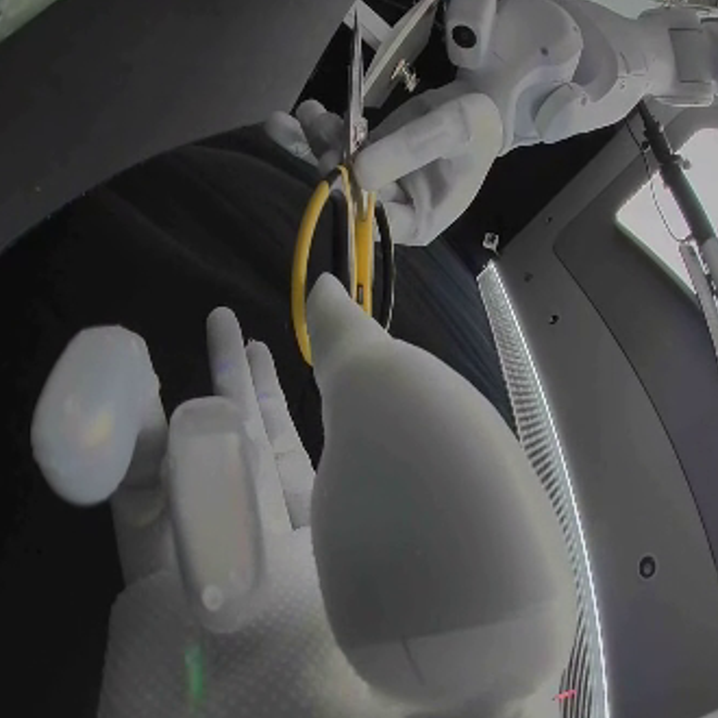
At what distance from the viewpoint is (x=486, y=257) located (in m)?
2.728

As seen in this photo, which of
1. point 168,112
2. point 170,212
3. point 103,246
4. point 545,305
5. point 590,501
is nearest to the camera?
point 168,112

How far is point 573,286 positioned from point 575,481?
3.702 ft

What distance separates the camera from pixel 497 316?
7.634 ft

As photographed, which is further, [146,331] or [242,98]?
[146,331]

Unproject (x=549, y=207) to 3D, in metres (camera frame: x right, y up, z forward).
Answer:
(1.743, 1.139, 2.254)

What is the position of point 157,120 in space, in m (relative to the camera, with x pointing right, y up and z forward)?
(-0.186, 0.184, 0.203)

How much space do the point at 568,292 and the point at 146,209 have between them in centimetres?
229.8

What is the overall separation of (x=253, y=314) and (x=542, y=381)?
1743 millimetres

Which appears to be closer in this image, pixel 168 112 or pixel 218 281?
pixel 168 112

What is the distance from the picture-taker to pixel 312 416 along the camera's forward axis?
2.105ft

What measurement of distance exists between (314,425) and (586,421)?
4.859ft

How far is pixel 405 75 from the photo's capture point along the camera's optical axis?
4.941 feet

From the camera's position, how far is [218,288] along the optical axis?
608mm

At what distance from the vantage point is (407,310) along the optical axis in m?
1.282

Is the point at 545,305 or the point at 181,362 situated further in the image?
the point at 545,305

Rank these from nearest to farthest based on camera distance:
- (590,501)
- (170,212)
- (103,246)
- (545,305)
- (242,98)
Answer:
(242,98) → (103,246) → (170,212) → (590,501) → (545,305)

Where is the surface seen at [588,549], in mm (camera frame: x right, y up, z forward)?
(1054, -667, 973)

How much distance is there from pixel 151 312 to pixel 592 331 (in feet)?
6.800

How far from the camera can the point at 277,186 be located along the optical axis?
1005 millimetres

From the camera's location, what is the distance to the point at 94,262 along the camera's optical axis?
403 mm

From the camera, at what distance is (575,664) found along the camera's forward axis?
0.724 metres

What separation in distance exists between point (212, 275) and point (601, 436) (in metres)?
1.731
